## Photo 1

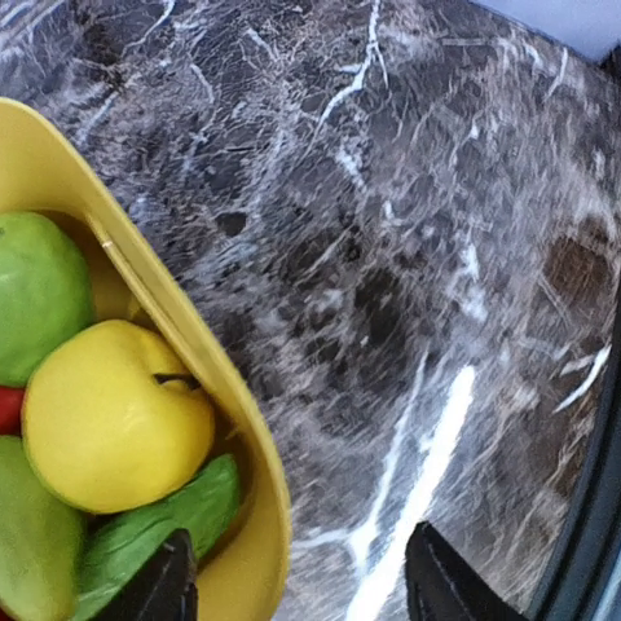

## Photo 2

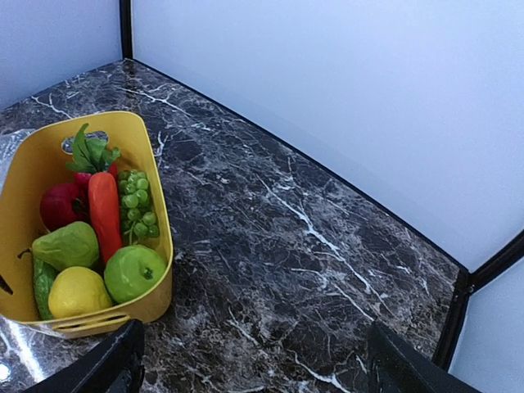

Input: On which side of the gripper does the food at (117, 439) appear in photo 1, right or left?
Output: left
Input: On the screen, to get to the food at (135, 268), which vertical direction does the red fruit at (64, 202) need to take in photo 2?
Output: down
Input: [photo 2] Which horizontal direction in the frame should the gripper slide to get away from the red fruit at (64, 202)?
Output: right
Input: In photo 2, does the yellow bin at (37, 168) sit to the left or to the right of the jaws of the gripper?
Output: left
